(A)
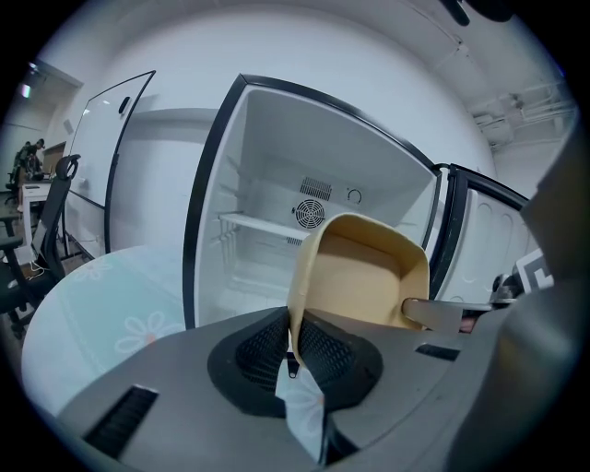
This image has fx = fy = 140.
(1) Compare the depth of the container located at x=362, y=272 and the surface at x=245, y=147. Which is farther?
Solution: The more distant is the surface at x=245, y=147.
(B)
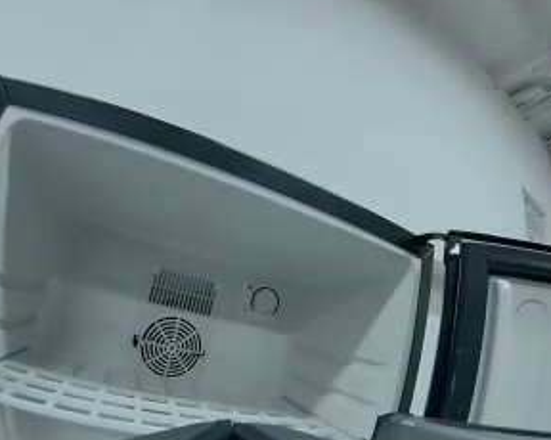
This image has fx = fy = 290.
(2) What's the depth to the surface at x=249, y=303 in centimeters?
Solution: The camera is 40.0cm from the surface at x=249, y=303.
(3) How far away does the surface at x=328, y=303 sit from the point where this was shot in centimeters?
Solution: 36.7cm.
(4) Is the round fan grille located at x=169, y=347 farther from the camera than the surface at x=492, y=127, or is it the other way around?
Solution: The surface at x=492, y=127 lies farther out.
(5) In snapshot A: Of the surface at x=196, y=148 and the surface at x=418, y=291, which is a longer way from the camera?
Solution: Probably the surface at x=196, y=148.
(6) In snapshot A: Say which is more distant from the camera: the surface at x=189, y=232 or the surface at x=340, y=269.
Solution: The surface at x=189, y=232 is deeper.
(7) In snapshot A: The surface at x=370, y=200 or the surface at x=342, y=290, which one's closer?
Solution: The surface at x=342, y=290.
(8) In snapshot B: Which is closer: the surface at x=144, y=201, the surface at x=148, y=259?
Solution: The nearer one is the surface at x=144, y=201.
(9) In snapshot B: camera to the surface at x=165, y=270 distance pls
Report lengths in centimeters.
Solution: About 35.9cm from the camera.
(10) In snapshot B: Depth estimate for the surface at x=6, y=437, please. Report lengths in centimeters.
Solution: It's 17.7cm away.
